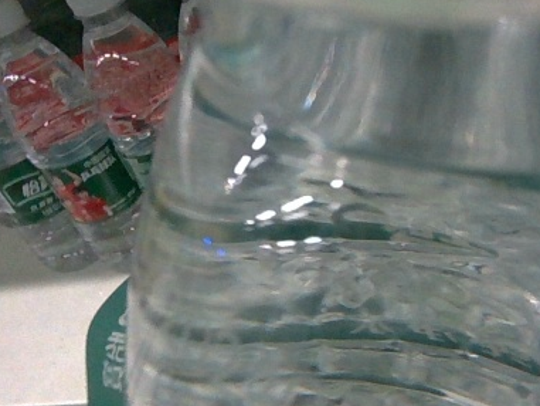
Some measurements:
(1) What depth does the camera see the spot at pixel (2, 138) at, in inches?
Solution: It's about 16.8 inches away.
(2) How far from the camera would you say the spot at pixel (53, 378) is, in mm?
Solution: That's 426 millimeters.
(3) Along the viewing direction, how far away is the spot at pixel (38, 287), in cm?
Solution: Looks like 50.9 centimeters.
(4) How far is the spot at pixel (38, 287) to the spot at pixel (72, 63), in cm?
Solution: The distance is about 21.4 centimeters.
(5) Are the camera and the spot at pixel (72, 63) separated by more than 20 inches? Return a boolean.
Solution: false
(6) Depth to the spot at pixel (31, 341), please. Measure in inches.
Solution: It's about 18.2 inches away.
